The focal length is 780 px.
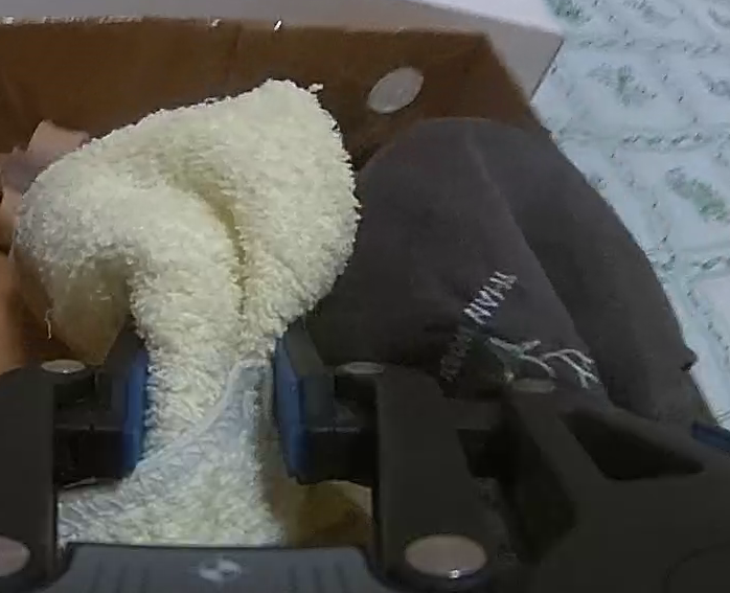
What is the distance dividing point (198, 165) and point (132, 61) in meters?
0.13

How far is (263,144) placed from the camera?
148 millimetres

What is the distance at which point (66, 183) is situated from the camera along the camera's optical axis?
152 millimetres

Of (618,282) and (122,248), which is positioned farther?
(618,282)

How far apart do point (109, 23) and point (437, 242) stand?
14.1 cm

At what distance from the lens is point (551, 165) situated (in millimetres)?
196

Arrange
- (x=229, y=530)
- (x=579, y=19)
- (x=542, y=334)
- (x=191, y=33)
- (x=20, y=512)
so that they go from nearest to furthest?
(x=20, y=512) < (x=229, y=530) < (x=542, y=334) < (x=191, y=33) < (x=579, y=19)

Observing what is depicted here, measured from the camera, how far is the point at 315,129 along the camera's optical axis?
156 millimetres

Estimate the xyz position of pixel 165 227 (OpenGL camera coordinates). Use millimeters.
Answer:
(-36, 12, -139)

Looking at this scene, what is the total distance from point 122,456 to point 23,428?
0.070 ft

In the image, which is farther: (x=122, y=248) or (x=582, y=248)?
(x=582, y=248)

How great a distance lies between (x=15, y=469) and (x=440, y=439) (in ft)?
0.15

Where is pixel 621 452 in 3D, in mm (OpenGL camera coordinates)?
(31, -20, -91)

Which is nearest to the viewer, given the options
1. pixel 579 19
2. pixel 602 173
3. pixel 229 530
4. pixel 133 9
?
pixel 229 530

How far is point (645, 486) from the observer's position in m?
0.08

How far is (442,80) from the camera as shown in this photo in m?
0.32

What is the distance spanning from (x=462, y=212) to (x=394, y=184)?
1.9 cm

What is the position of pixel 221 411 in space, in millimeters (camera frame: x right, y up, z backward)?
(-24, -20, -130)

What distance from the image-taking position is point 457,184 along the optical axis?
0.18 meters

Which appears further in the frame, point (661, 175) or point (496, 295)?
point (661, 175)

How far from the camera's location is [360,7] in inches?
12.46

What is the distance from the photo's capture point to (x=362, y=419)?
105 millimetres
